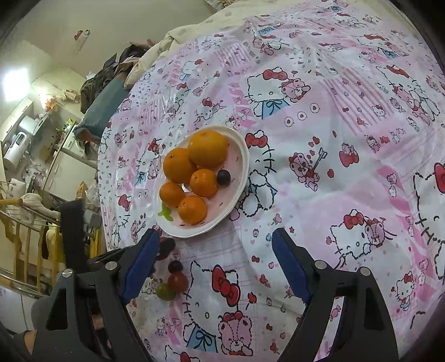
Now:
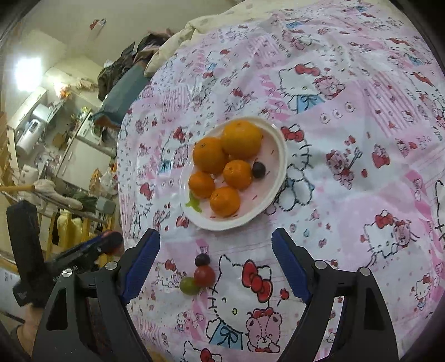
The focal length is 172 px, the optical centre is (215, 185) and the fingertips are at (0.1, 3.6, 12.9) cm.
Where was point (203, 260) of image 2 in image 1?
[176, 266]
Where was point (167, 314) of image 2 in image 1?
[147, 320]
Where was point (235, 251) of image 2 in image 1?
[204, 257]
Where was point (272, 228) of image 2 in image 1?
[236, 233]
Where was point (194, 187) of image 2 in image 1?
[164, 197]
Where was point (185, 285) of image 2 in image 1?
[161, 291]
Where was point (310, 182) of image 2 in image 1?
[273, 186]
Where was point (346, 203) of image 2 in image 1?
[311, 205]
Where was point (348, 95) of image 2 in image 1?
[314, 96]
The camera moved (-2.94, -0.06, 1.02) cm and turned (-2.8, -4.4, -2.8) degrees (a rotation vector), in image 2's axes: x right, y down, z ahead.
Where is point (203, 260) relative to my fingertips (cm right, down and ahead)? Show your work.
Match in image 1: (176, 266)
Lens distortion: too large to triangulate
Depth by eye ≈ 23.3 cm
Right of the camera ≈ -1.8 cm
Down from the camera ≈ 10.8 cm
From the fingertips = (right, down, depth) - fingertips = (-1.8, 10.8, 23.3) - (0.1, 3.6, 12.9) = (-1.9, 7.2, 10.4) cm
Between the fingers? no
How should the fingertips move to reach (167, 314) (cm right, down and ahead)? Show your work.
Match in image 1: (147, 320)
Lens distortion: too large to triangulate
Depth by eye ≈ 22.9 cm
Right of the camera ≈ -8.5 cm
Down from the camera ≈ 22.6 cm
From the fingertips = (right, down, depth) - fingertips = (-8.5, 22.6, 22.9) - (0.1, 3.6, 12.9) = (-8.6, 19.0, 10.0) cm
Between the fingers? no
